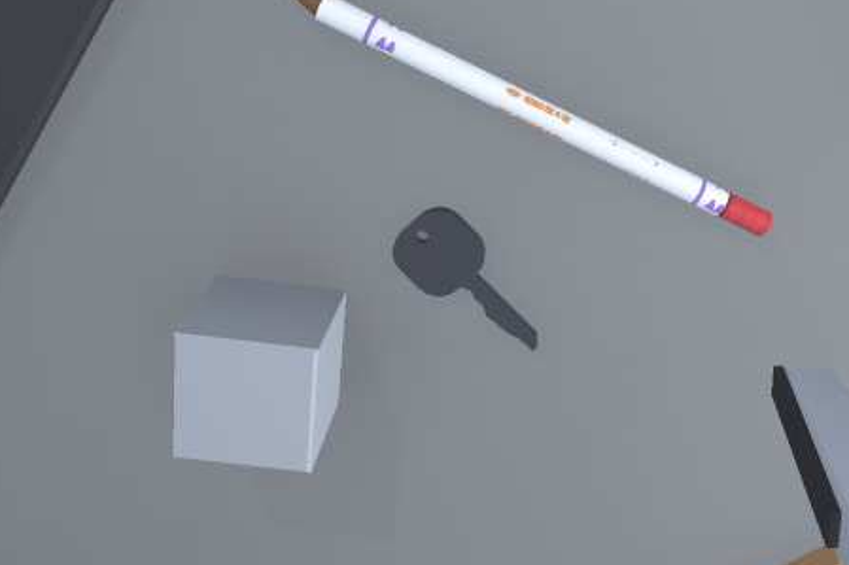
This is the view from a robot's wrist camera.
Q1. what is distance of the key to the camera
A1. 30.4 cm.

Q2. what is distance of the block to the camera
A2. 27.6 cm.

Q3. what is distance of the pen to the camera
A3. 28.5 cm.

